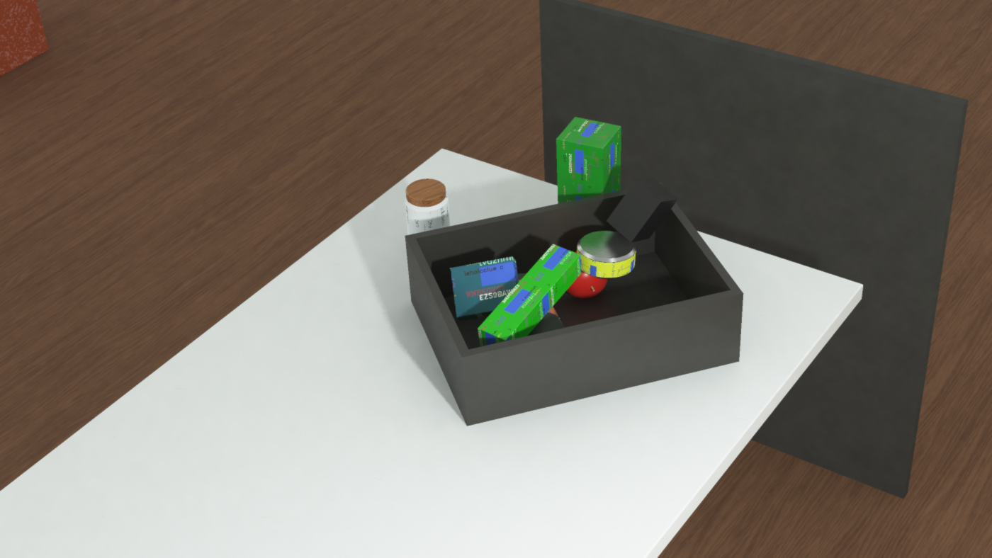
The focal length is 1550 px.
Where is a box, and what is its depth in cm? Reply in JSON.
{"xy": [531, 297], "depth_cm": 213.4}
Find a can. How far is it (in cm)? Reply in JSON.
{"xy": [606, 255], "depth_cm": 221.6}
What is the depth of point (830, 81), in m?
2.565
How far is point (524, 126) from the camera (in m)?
4.137
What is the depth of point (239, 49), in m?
4.569
